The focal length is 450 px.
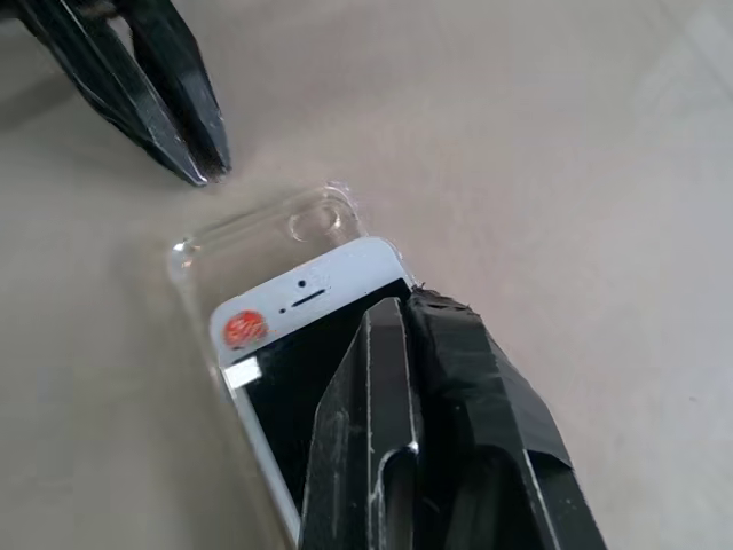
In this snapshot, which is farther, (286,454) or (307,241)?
(307,241)

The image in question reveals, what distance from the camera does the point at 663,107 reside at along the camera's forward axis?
17.0 centimetres

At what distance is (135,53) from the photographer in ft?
0.460

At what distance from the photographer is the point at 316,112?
0.534 ft

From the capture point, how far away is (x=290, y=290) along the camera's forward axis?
12.4 centimetres

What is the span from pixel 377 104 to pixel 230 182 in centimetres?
6.1

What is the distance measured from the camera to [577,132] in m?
0.164

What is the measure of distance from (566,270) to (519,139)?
5.2 cm

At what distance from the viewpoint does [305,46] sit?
17.2 cm

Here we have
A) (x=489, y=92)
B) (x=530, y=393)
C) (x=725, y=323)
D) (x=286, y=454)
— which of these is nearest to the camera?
(x=530, y=393)

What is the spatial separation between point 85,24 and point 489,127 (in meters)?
0.131

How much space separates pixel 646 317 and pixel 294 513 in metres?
0.117

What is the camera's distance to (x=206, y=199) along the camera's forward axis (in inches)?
5.84

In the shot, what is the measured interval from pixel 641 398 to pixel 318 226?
4.31 inches

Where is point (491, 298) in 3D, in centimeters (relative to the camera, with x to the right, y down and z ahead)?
(4.0, 0.7, 13.9)

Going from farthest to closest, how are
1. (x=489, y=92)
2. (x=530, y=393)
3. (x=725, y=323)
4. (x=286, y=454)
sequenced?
1. (x=489, y=92)
2. (x=725, y=323)
3. (x=286, y=454)
4. (x=530, y=393)

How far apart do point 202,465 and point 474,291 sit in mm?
92

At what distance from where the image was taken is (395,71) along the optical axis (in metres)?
0.172

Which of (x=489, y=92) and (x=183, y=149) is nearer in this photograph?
(x=183, y=149)

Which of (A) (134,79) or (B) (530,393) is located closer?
(B) (530,393)

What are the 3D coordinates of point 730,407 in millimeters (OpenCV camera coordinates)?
(106, 38, 129)

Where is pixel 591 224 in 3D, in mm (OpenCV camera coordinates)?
(77, -17, 150)

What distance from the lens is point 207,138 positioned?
0.143 metres
